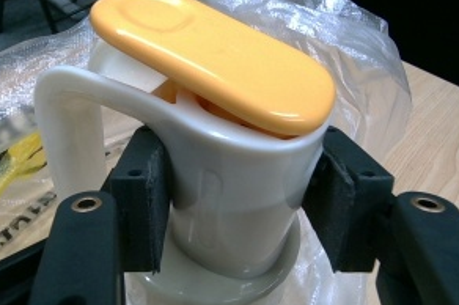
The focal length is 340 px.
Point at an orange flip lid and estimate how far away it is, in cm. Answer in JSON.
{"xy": [242, 71], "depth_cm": 8.0}
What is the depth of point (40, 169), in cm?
22.3
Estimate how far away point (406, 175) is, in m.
0.277
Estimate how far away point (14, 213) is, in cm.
21.0
